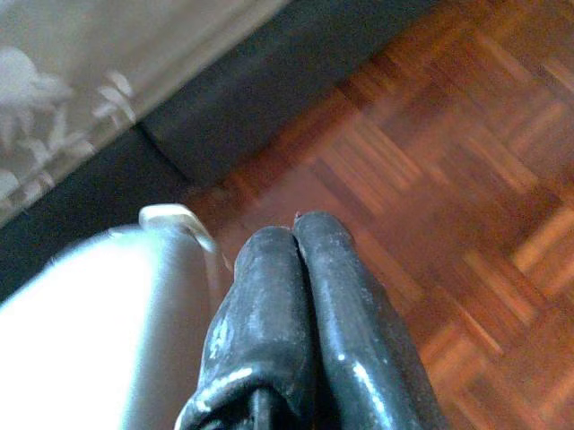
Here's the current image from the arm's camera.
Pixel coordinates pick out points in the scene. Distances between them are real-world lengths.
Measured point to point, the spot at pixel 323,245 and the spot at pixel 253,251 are 0.6 in apart.
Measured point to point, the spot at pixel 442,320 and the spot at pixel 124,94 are 21.5 in apart.
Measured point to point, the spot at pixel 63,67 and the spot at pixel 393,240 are 20.1 in apart.
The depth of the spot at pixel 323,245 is 2.9 in.
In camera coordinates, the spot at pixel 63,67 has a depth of 10.0 in.
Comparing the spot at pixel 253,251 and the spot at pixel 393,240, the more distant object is the spot at pixel 393,240.
